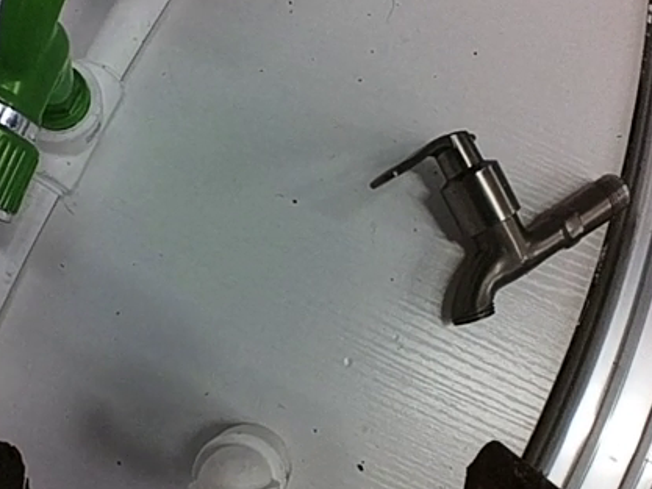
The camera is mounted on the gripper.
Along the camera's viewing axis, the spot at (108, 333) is 23.3 centimeters out.
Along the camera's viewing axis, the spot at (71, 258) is 24.1 centimeters out.
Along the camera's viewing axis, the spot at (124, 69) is 24.7 centimeters out.
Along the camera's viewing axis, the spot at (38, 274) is 23.8 centimeters out.
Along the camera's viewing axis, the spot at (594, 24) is 27.2 centimeters out.
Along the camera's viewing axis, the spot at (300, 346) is 23.3 centimeters out.
